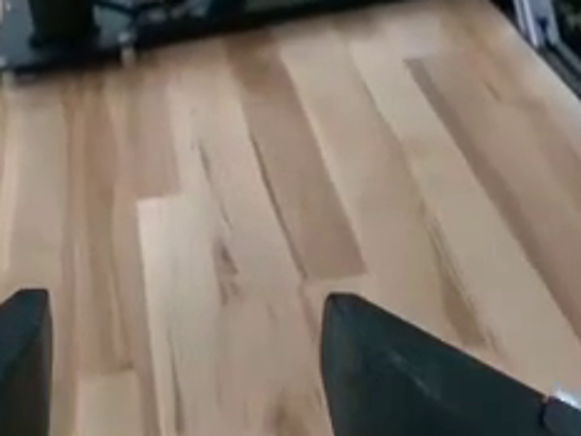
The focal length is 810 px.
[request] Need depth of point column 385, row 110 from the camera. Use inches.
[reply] The depth is 24.1 inches.
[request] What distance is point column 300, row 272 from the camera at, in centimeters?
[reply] Around 49.5 centimeters.
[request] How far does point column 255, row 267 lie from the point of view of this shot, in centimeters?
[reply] About 50.0 centimeters from the camera.
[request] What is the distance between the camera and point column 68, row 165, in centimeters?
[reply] About 58.6 centimeters from the camera.
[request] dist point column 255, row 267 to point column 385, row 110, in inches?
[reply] Estimated: 7.0 inches.
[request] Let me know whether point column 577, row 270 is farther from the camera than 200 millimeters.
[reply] Yes.
